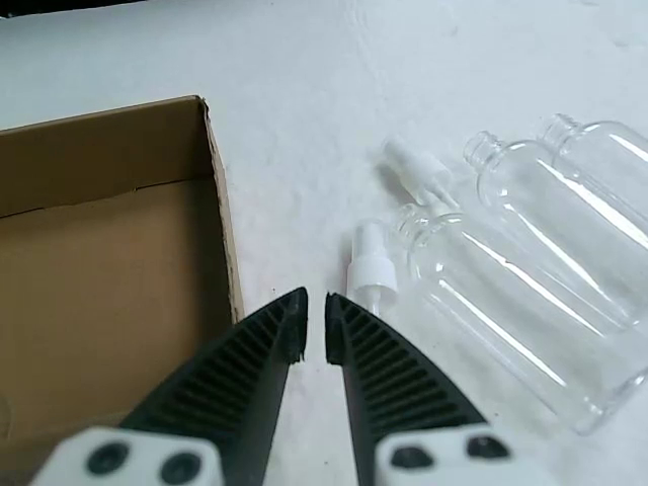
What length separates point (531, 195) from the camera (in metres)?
0.252

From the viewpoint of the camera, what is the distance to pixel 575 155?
0.891ft

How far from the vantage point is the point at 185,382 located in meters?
0.094

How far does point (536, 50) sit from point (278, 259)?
0.265 metres

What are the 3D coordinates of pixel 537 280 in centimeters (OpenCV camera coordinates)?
(10.0, 1.8, 22.4)

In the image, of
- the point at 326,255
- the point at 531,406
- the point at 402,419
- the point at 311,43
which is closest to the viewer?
the point at 402,419

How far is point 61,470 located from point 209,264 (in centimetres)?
18.6

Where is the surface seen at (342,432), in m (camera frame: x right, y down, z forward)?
(0.004, 0.080, 0.194)

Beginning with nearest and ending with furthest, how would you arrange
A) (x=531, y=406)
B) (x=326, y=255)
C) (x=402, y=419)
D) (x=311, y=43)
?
(x=402, y=419)
(x=531, y=406)
(x=326, y=255)
(x=311, y=43)

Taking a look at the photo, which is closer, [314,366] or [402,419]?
[402,419]

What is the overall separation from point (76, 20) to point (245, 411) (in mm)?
424

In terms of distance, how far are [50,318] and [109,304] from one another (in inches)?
1.16

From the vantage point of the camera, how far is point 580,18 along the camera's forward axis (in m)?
0.380

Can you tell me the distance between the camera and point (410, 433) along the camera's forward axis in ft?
0.260

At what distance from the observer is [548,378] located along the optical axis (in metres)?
0.203

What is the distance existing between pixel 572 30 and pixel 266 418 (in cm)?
39.8

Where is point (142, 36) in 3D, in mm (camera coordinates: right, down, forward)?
(-154, -167, 371)

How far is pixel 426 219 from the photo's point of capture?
0.246 meters

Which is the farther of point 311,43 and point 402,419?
point 311,43

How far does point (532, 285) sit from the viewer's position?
22.3 centimetres

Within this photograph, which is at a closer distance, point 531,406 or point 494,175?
point 531,406

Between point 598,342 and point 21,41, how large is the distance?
462 mm

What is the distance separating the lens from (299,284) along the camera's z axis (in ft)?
0.779
